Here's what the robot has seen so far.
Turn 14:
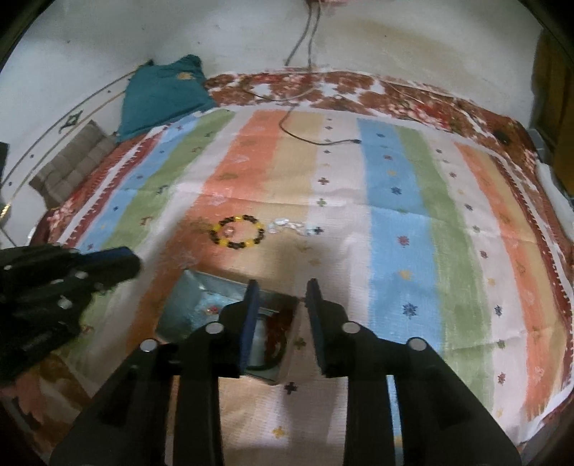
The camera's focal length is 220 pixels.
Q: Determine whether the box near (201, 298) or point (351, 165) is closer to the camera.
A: box near (201, 298)
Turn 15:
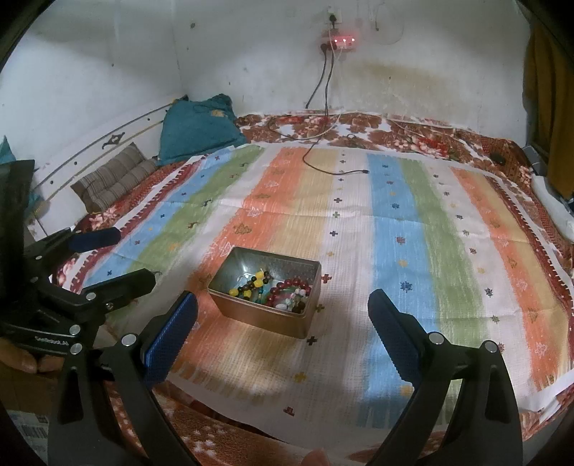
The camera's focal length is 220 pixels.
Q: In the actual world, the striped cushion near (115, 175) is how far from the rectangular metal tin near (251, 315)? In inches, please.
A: 33.0
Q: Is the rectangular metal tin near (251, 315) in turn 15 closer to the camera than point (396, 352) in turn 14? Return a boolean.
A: False
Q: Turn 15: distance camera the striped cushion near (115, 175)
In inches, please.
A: 26.6
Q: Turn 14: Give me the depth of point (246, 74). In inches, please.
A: 32.0
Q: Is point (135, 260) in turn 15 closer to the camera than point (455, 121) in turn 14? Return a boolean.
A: True
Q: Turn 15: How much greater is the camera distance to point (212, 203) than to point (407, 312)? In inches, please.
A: 10.6
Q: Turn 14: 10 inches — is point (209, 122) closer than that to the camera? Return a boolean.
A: False
